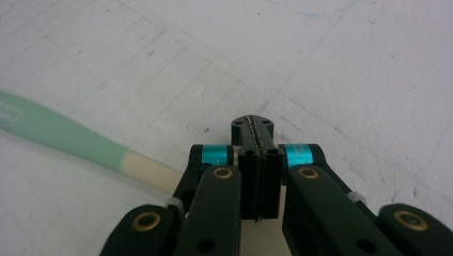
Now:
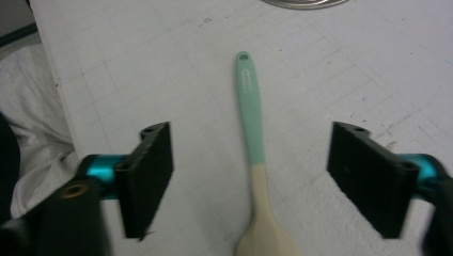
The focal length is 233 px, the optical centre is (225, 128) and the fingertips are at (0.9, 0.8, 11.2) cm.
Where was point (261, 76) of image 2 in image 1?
[50, 100]
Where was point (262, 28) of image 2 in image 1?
[53, 24]
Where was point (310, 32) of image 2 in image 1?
[122, 15]
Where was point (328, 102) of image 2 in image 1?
[154, 115]
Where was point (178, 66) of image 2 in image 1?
out of view
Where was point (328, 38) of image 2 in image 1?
[148, 18]
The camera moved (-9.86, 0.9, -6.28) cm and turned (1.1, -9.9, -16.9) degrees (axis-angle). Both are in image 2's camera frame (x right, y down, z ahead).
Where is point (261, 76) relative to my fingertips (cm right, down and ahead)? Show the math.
In image 1: (50, 100)
Lens distortion: small
With the camera's turn undone = (50, 100) rotated by (-1.1, 9.9, 16.9) degrees = (119, 68)
Shift in x = 119 − 261 = -142 px
Pixels from centre = 119 − 225 = -106 px
Depth = (focal length × move right − pixels from centre × move ahead) / shift = (233 × (-9.86) − (-106) × (-6.28)) / (-142) = (-2297.38 − 665.68) / (-142) = -2963.06 / (-142) = 20.9 cm
Right of the camera = (x − centre x) × depth / focal length = (261 − 225) × 20.9 / 233 = 3.2 cm
Down from the camera = (y − centre y) × depth / focal length = (76 − 128) × 20.9 / 233 = -4.7 cm
From the fingertips = (right, down, depth) − fingertips = (3.2, -4.7, 20.9) − (0.9, 0.8, 11.2) = (2.3, -5.5, 9.7) cm
Between the fingers? no
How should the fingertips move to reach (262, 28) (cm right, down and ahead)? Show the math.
In image 1: (53, 24)
Lens distortion: small
With the camera's turn undone = (53, 24) rotated by (-1.1, 9.9, 16.9) degrees = (141, 3)
Shift in x = 141 − 262 = -121 px
Pixels from centre = 141 − 225 = -84 px
Depth = (focal length × move right − pixels from centre × move ahead) / shift = (233 × (-9.86) − (-84) × (-6.28)) / (-121) = (-2297.38 − 527.52) / (-121) = -2824.9 / (-121) = 23.3 cm
Right of the camera ≈ 3.7 cm
Down from the camera ≈ -10.2 cm
From the fingertips = (right, down, depth) − fingertips = (3.7, -10.2, 23.3) − (0.9, 0.8, 11.2) = (2.8, -11.0, 12.1) cm
Between the fingers? no
